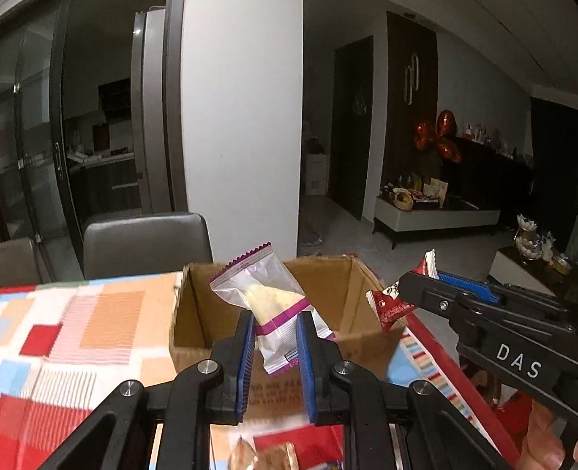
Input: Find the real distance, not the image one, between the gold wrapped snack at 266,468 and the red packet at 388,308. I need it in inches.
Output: 8.3in.
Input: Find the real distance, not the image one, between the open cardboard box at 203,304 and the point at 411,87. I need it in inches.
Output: 101.3in.
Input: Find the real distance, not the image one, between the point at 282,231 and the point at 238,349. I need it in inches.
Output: 55.7in.
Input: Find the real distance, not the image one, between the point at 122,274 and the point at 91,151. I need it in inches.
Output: 137.3in.
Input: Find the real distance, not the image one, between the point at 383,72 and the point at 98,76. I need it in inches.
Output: 132.1in.
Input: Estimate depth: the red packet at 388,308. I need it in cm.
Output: 15.7cm.
